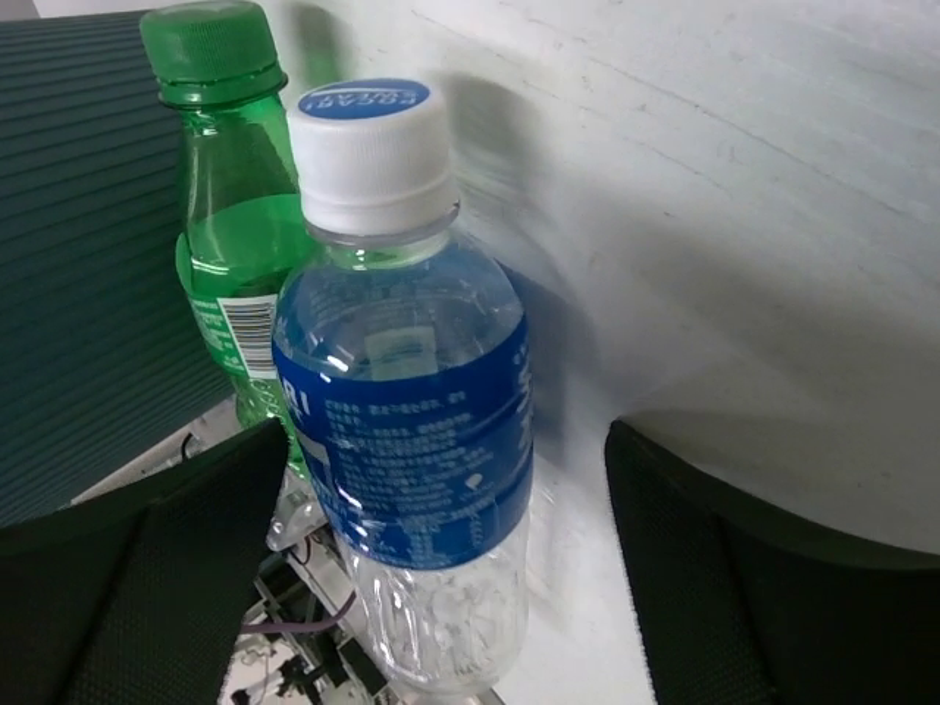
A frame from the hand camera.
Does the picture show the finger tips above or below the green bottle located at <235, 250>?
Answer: The finger tips appear below the green bottle located at <235, 250> in the picture.
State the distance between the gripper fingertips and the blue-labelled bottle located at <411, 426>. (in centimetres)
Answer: Right now, the blue-labelled bottle located at <411, 426> is 3.8 cm from the gripper tips.
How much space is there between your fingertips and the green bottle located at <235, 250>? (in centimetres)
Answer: The distance separating the green bottle located at <235, 250> from the fingertips is 7.0 cm.
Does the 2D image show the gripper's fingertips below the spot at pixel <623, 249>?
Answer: Yes.
